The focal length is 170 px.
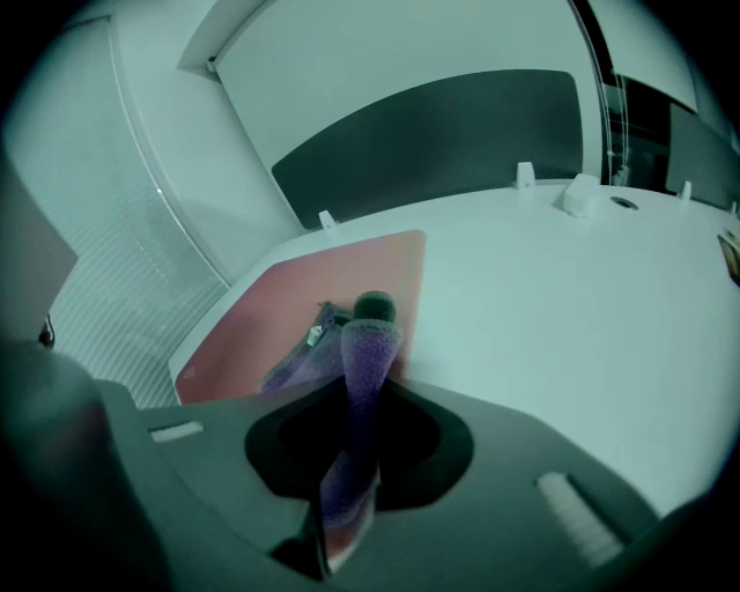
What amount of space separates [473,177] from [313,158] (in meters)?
0.414

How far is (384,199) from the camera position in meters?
0.443

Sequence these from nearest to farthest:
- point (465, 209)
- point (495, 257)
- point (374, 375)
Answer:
point (374, 375), point (495, 257), point (465, 209)

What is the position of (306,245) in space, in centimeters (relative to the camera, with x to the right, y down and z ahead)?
(-18.7, -14.7, 51.8)

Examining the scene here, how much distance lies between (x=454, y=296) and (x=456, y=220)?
7.51 inches

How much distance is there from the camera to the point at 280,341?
0.231 m

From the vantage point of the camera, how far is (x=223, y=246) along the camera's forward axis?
1.818 feet

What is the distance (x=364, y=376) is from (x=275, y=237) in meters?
0.865

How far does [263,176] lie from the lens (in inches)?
26.93

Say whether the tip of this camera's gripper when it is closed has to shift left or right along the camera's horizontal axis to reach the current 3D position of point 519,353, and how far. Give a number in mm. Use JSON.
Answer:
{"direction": "right", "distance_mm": 128}

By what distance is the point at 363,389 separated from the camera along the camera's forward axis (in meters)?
0.088

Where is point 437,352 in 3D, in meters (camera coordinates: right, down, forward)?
(0.062, 0.052, 0.143)

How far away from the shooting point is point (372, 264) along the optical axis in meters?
0.285

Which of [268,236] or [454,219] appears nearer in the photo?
[454,219]

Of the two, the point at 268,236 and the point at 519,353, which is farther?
the point at 268,236

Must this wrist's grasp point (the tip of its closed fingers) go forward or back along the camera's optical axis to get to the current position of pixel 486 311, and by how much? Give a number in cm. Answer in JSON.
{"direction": "forward", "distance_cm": 4.2}

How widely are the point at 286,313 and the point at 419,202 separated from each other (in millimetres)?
409

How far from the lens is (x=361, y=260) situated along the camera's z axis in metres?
0.308

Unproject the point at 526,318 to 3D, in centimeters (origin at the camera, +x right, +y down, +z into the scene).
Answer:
(14.3, 2.3, 12.4)

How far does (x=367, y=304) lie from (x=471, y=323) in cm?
10.7

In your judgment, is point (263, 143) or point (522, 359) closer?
point (522, 359)

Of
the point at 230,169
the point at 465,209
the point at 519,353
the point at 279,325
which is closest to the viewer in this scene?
the point at 519,353

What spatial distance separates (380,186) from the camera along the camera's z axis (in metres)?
0.418

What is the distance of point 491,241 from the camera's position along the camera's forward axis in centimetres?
21.3

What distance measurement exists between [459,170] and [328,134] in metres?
0.331

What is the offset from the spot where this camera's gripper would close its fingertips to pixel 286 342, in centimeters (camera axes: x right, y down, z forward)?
(-10.5, 1.6, 11.9)

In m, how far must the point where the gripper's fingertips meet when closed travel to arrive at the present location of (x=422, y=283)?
0.143
